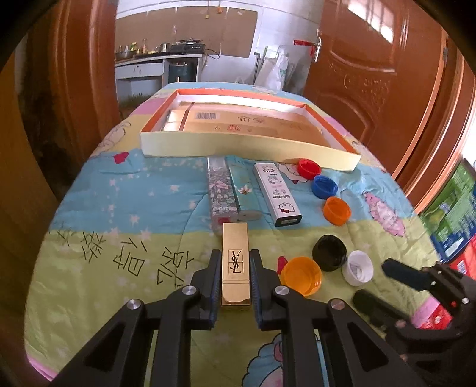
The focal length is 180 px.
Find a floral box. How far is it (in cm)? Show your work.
Location: (220, 190)
Edge pixels: (209, 194), (234, 192)
Span in pixels = √((234 - 209)² + (194 - 192)²) = 25 px
True span ≈ 2.1 cm
Distance from the camera = focal length × true span / span in pixels = 180 × 2.1 / 25 = 15.1 cm
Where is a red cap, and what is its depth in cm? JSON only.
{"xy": [309, 168], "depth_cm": 21.9}
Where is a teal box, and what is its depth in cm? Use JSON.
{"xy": [242, 187], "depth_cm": 16.8}
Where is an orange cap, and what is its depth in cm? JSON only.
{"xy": [336, 210], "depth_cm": 17.0}
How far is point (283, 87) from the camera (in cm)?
144.2
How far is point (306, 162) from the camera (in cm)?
21.8
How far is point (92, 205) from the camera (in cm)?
13.7
